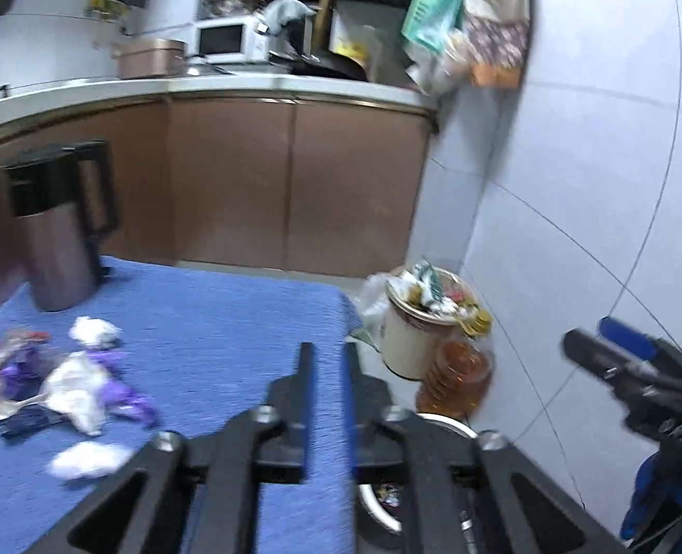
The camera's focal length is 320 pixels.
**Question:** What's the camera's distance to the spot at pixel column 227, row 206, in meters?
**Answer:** It's 1.080 m away.

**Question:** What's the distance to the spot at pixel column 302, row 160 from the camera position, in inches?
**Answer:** About 39.5 in from the camera.

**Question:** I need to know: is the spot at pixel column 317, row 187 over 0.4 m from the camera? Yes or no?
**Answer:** Yes

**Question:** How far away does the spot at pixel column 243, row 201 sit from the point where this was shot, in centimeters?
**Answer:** About 107.2 cm from the camera.

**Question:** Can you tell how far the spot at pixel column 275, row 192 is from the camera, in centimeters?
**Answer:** Roughly 105.9 cm.

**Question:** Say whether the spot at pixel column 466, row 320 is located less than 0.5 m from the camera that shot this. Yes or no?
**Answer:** No

